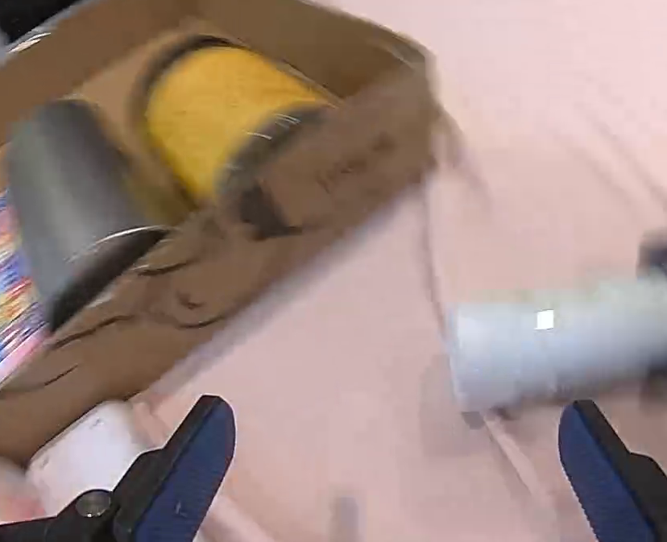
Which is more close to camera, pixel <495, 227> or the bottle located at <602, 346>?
the bottle located at <602, 346>
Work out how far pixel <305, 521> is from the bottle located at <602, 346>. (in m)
around 0.137 meters
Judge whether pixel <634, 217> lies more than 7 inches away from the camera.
yes
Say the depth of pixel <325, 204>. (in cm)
around 23.5 centimeters
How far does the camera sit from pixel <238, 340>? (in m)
around 0.231 meters
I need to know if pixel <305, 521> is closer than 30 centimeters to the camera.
yes
